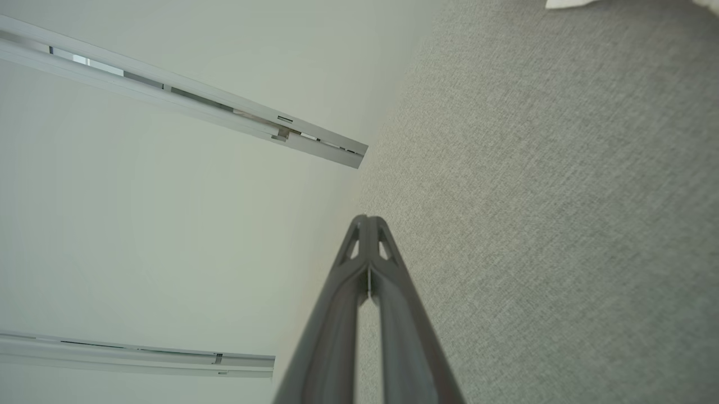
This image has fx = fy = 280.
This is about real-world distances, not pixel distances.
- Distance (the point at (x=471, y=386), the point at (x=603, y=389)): 7 centimeters
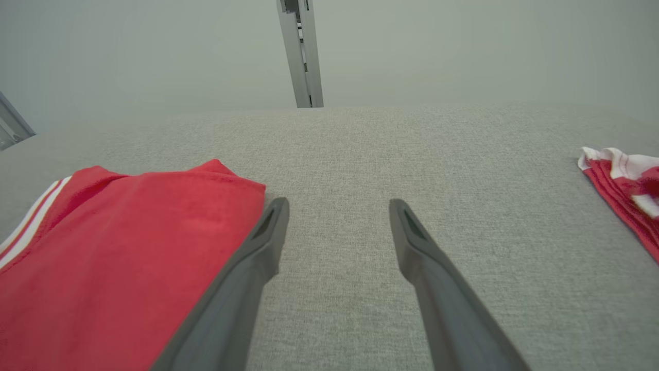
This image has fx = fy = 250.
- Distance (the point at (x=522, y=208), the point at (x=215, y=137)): 34 centimeters
